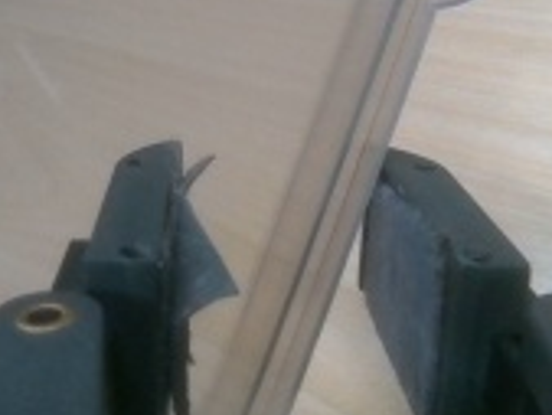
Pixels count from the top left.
Question: Identify whichever of pixel <373, 217> and pixel <256, 341> lies farther from the camera. Reply in plain English.
Answer: It's pixel <256, 341>.

Question: In this picture, how far from the camera is pixel <44, 148>? Reply in plain English.
Answer: Maybe 20.6 cm.

Question: Kindly provide the distance between pixel <217, 83> and pixel <488, 400>. Reply in plain English.
Answer: Just about 12.4 cm.

Question: What is the depth separation between pixel <488, 400> and pixel <217, 83>, the farther of the two? Reply in plain English.
Answer: By about 10.6 cm.

Question: Depth of pixel <243, 256> minus depth of pixel <80, 325>? Reply in plain English.
Answer: Estimated 8.9 cm.

